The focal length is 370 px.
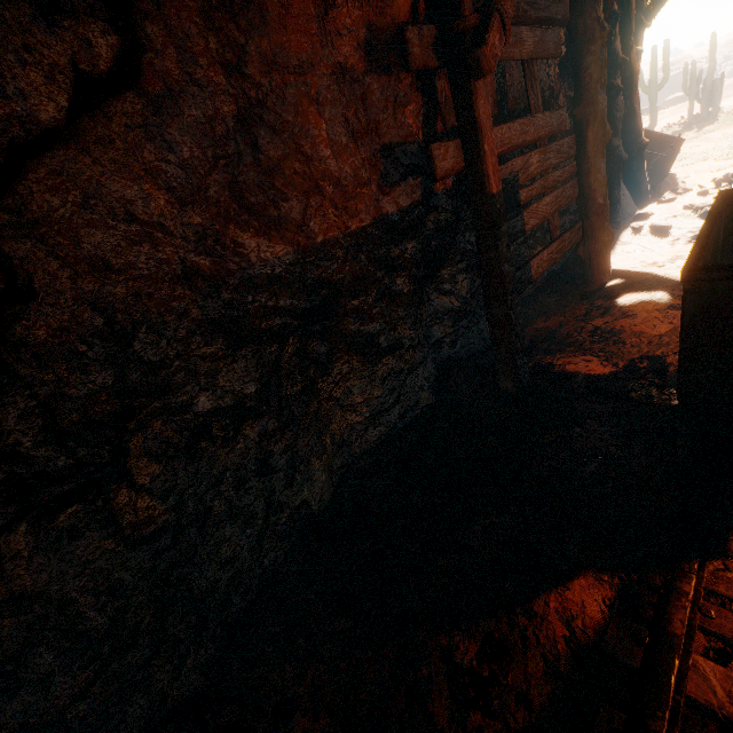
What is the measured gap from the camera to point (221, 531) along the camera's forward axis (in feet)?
7.71

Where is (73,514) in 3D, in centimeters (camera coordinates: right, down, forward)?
(-141, 71, 176)

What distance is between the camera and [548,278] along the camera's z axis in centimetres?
582

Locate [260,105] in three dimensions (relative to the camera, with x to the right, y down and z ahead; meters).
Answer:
(-0.63, -1.55, 2.17)

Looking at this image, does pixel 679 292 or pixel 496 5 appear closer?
pixel 496 5

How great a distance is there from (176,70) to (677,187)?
10322mm

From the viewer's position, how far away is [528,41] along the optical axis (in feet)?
11.1

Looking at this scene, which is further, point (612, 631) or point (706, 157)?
point (706, 157)

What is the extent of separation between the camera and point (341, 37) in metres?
2.38

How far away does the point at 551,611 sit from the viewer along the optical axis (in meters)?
1.89

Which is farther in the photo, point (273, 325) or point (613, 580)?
point (273, 325)

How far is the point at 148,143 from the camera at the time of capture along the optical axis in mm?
1866

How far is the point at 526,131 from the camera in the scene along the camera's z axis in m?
3.55

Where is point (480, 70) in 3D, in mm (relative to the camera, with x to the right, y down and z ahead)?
(780, -2026, 2508)

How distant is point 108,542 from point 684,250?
7.30m

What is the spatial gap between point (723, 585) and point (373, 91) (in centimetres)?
360

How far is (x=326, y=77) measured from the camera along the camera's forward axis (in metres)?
2.32

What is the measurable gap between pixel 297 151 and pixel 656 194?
9461 mm

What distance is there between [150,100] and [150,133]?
6.0 inches

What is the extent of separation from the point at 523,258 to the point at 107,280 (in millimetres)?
5184

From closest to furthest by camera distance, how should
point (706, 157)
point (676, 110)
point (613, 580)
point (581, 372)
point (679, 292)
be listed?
point (613, 580) → point (581, 372) → point (679, 292) → point (706, 157) → point (676, 110)

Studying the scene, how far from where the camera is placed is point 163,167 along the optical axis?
1.94 m

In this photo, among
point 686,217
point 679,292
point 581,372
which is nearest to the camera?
point 581,372
